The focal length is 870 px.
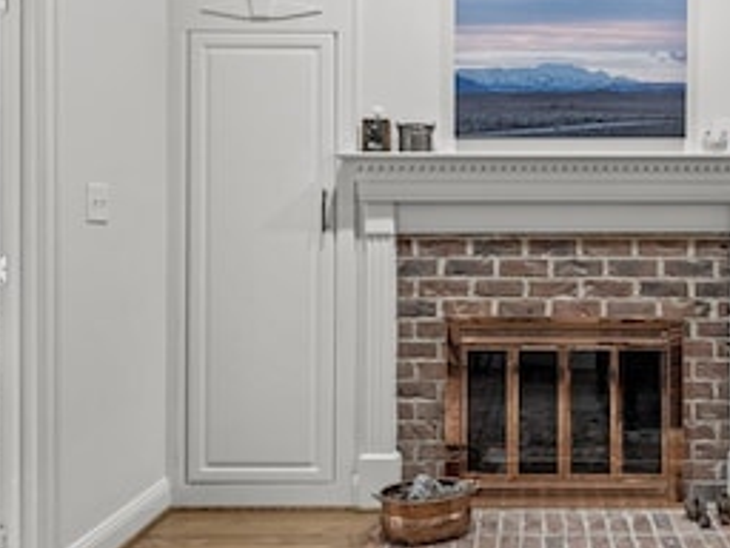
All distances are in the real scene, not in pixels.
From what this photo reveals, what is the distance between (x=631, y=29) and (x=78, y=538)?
265cm

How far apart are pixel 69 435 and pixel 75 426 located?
1.5 inches

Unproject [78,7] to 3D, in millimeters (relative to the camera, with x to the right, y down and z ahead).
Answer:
(-892, -862, 2962)

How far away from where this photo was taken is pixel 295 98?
11.6 feet

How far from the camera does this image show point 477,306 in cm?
348

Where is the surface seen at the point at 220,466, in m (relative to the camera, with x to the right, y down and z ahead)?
(-0.54, 0.76, 3.68)

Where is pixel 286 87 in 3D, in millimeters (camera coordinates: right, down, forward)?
(-293, -749, 3547)

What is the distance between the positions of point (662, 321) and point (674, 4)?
126cm

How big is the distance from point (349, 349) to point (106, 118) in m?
1.24

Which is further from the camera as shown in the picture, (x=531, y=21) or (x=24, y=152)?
(x=531, y=21)

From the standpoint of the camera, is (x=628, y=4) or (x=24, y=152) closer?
(x=24, y=152)

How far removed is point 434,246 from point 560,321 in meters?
0.58

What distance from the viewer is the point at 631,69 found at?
3.28 m

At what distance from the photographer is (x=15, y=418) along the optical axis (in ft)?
9.18

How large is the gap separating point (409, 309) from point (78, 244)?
4.03ft

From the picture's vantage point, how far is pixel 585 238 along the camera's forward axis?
3.37 metres

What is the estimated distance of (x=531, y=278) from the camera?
3428mm

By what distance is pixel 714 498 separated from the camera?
3244mm

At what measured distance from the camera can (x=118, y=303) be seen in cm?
326

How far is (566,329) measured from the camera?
3418 mm
